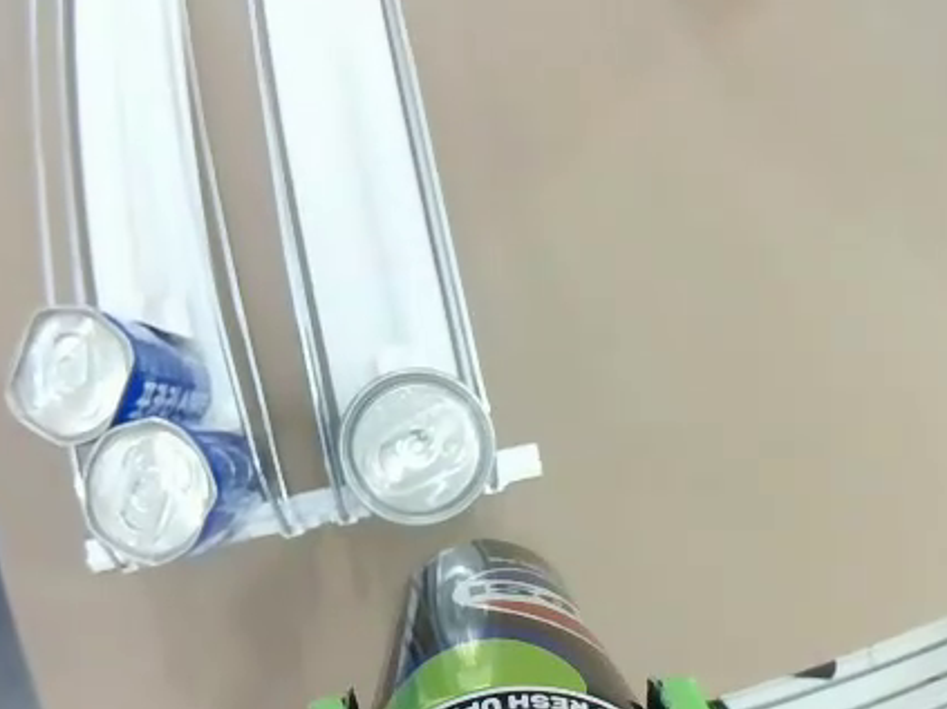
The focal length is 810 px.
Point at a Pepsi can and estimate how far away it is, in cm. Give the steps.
Position in the image: (171, 490)
Opposite edges: (153, 419), (187, 553)
Size in the image = sqrt((187 - 153)^2 + (553 - 419)^2) = 138 px
True size: about 4.9 cm
Distance = focal length * true size / size in the image = 810 * 4.9 / 138 = 28.8 cm
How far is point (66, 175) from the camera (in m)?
0.397
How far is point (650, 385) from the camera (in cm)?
43.7
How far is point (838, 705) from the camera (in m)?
0.598
